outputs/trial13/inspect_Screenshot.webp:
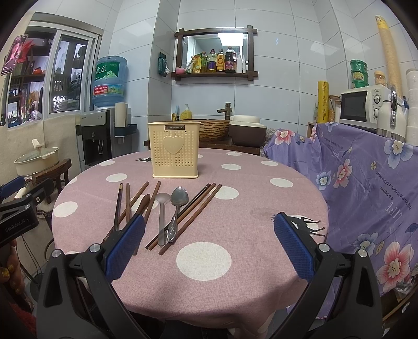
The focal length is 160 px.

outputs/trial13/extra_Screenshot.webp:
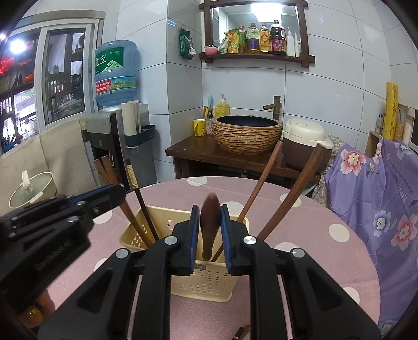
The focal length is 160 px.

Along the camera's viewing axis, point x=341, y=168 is fifty-one centimetres out.
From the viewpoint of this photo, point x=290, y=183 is sixty-six centimetres away.
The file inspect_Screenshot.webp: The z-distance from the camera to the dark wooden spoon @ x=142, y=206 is twenty-eight centimetres.
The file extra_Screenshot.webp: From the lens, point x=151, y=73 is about seventy-six centimetres away.
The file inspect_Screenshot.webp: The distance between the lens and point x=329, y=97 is ninety-one centimetres.
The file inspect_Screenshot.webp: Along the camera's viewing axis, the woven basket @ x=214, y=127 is one hundred one centimetres out.
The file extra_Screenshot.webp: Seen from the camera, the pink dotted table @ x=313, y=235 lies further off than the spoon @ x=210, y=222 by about twenty centimetres.
